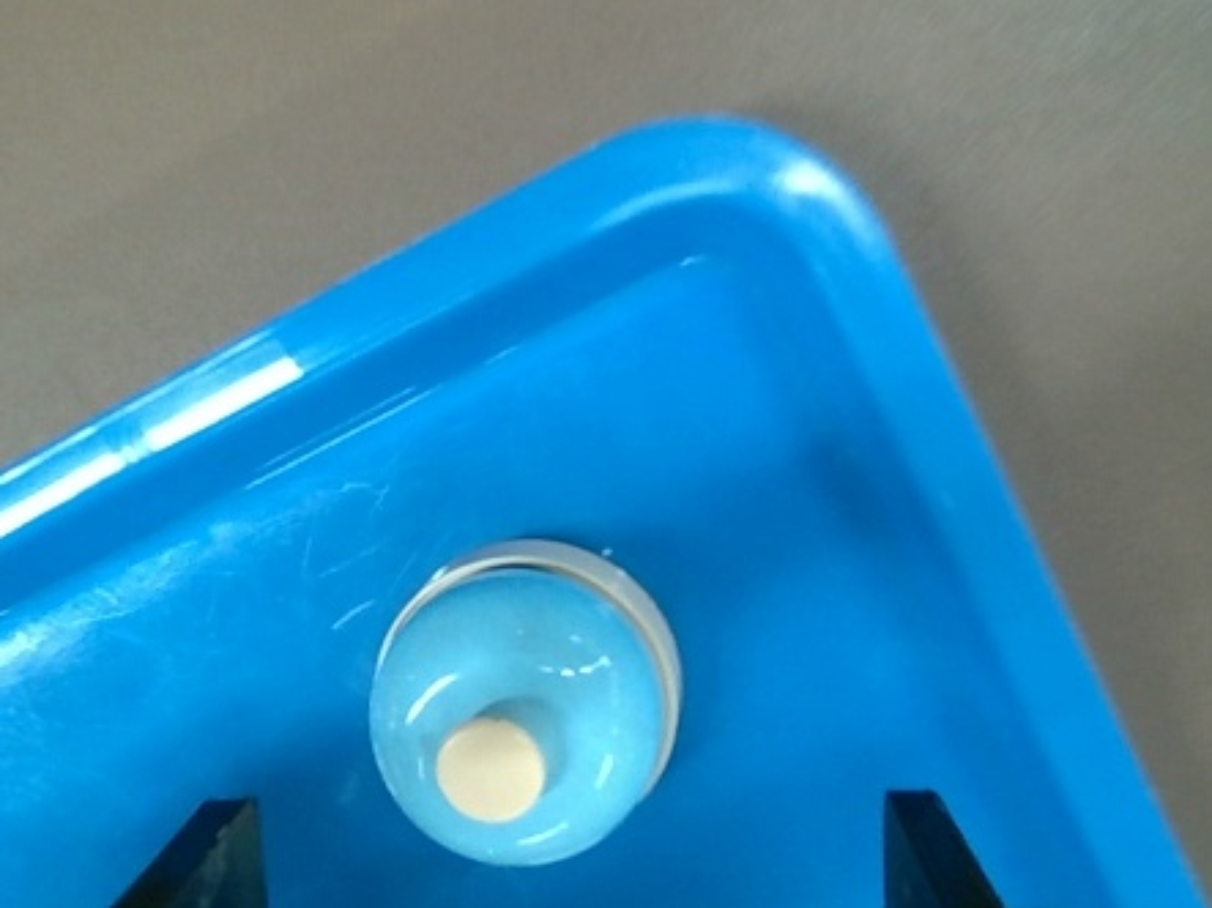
Along the camera's viewing axis, the bell is 0.195 m out.
Width-wise, the bell comes in at 0.064 m.
